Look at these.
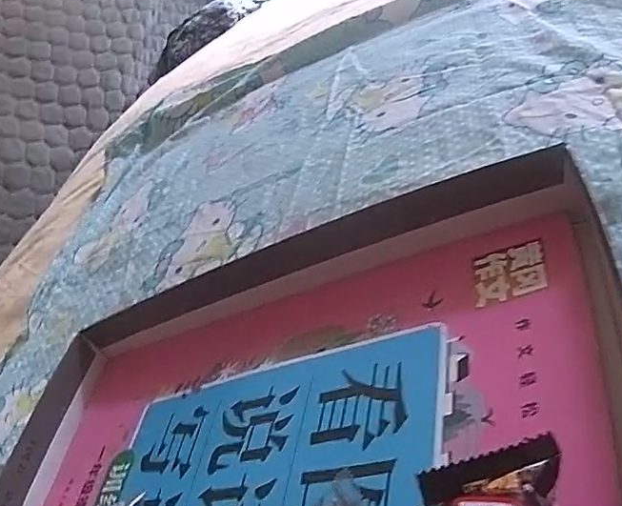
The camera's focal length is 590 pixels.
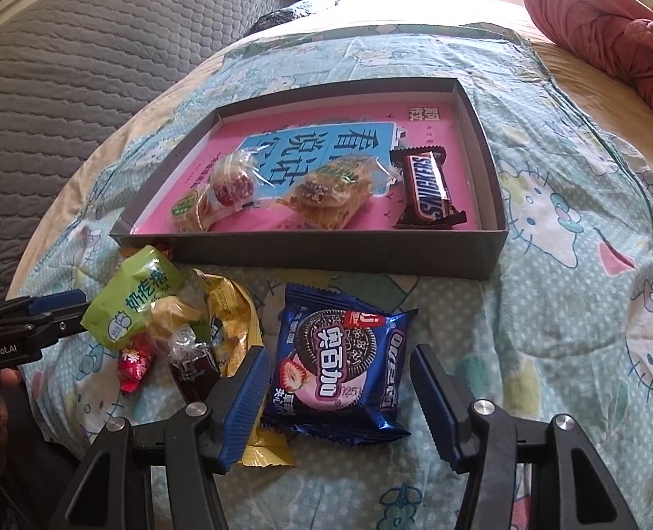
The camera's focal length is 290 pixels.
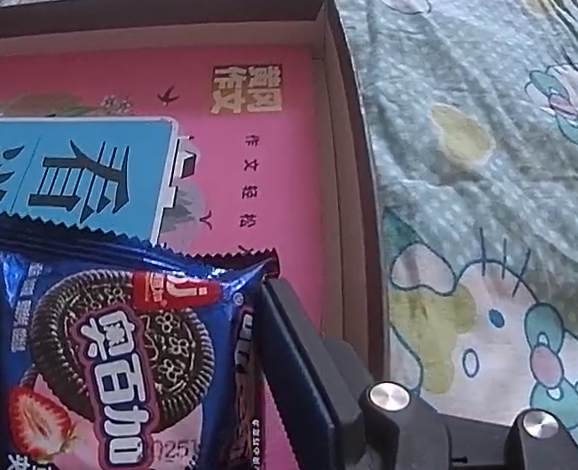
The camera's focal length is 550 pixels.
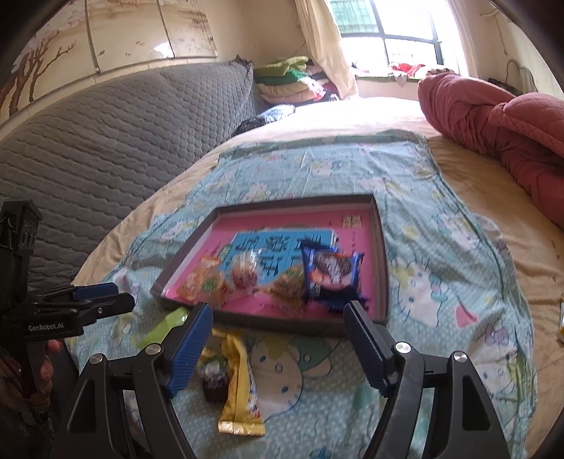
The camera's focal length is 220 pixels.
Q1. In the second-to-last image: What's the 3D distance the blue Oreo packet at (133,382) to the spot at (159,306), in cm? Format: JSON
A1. {"value_cm": 1.7}

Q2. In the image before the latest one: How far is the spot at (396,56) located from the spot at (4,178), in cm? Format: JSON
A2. {"value_cm": 18.3}

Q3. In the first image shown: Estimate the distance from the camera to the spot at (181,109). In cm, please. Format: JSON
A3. {"value_cm": 69.6}

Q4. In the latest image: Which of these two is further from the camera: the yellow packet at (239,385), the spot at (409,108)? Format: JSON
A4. {"value": "spot at (409,108)"}

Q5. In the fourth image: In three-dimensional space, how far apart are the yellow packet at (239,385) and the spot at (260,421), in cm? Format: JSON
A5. {"value_cm": 3.9}

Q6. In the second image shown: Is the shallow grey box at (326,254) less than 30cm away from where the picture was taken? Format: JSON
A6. {"value": true}

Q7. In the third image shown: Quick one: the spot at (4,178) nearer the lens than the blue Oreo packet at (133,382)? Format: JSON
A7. {"value": false}

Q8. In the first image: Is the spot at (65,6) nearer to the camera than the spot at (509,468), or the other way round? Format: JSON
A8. {"value": "spot at (509,468)"}

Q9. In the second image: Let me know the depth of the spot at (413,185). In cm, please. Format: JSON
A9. {"value_cm": 16.5}

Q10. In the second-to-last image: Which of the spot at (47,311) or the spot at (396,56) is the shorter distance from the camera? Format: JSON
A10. {"value": "spot at (47,311)"}

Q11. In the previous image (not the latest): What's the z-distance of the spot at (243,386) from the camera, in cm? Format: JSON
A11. {"value_cm": 11.2}

